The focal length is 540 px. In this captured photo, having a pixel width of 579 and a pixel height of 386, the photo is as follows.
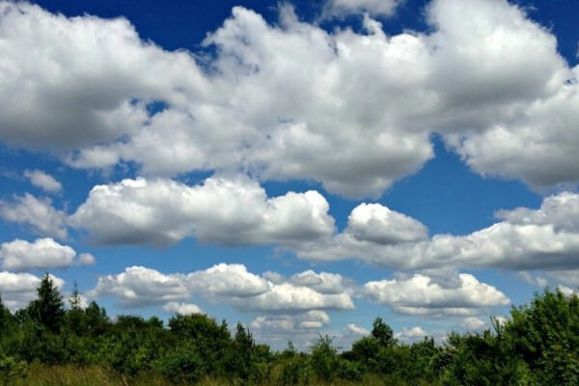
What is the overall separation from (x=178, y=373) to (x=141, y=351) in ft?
7.58

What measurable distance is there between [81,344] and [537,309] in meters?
22.5

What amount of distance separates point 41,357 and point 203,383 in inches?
456

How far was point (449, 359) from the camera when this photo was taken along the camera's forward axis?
11.9 meters

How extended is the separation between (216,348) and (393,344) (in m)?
15.6

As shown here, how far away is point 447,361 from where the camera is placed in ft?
39.2

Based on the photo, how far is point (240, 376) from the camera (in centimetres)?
2005

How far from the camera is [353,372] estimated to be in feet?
77.8

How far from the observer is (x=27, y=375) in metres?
18.6

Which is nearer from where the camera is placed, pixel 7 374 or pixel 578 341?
pixel 578 341

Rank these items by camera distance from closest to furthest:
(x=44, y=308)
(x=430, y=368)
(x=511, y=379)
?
(x=511, y=379) → (x=430, y=368) → (x=44, y=308)

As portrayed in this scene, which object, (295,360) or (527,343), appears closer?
(527,343)

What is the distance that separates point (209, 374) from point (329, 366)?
5821 millimetres

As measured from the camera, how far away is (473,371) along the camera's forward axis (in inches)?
410

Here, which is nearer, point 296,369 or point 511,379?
point 511,379

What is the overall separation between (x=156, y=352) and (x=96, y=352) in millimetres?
6140

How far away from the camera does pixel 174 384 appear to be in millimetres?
18938

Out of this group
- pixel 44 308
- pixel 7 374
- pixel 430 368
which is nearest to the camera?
pixel 430 368

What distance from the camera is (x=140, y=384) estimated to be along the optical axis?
1827cm

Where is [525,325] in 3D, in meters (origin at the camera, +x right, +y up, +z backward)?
(4.81, -2.70, -11.02)

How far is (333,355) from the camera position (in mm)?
24672

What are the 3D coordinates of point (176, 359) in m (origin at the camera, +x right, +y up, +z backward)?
(-4.07, -5.97, -19.41)

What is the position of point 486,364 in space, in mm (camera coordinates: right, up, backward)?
(3783, -3283, -10367)
